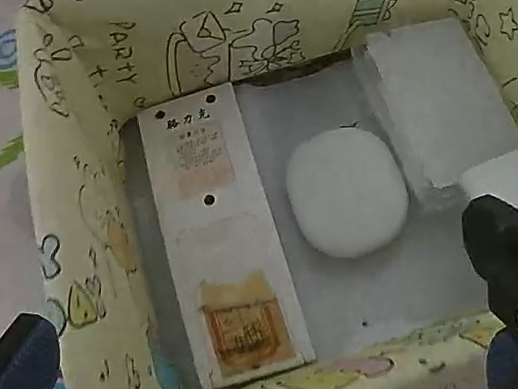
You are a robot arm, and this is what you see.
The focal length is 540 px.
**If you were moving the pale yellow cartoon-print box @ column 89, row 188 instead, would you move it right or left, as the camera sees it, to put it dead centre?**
Right

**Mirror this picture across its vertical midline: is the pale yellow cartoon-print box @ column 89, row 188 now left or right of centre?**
Right

